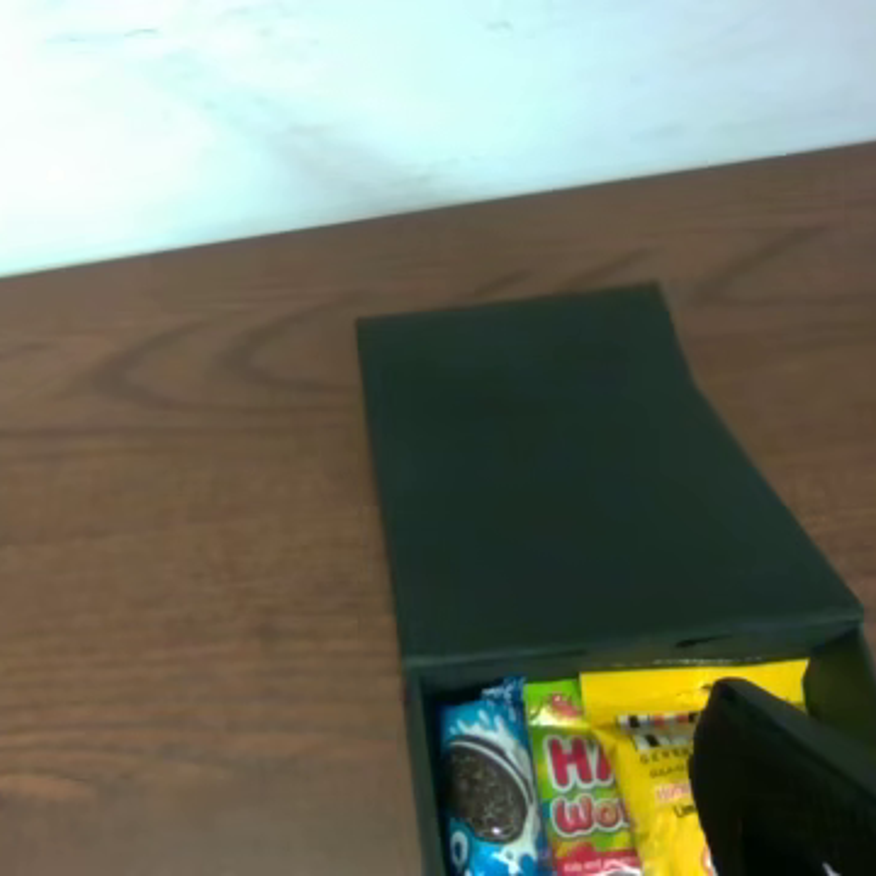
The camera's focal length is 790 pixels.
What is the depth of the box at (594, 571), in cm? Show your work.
Physical span ≈ 19.7 cm
Endpoints: (394, 597), (812, 543)
Span in the image = √((812 − 394)² + (597 − 543)²) = 421 px
Depth = focal length × physical span ÷ span in the image = 790 × 19.7 ÷ 421 = 37.0 cm
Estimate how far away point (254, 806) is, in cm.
39.9
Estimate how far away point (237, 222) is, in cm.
58.2
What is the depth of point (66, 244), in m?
0.582
